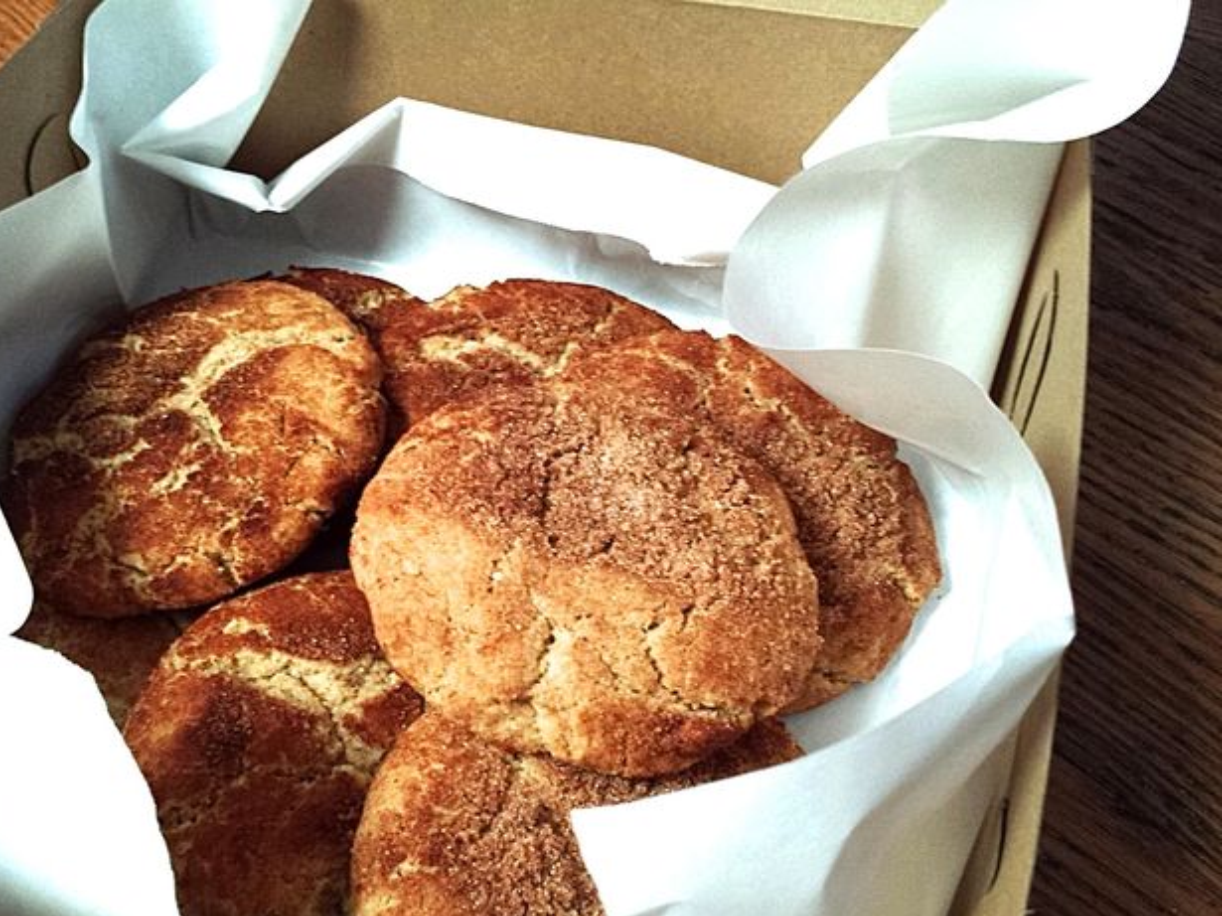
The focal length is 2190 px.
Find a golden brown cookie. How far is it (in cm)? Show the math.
Pixel: (585, 579)
Edge pixels: (362, 499), (811, 654)
Size in pixels = sqrt((811 - 362)**2 + (654 - 499)**2) = 475 px
Physical size ~ 9.2 cm
Depth = focal length * physical size / size in pixels = 2190 * 9.2 / 475 = 42.4 cm
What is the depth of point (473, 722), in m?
0.42
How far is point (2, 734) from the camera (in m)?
0.40
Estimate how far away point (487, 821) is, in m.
0.42
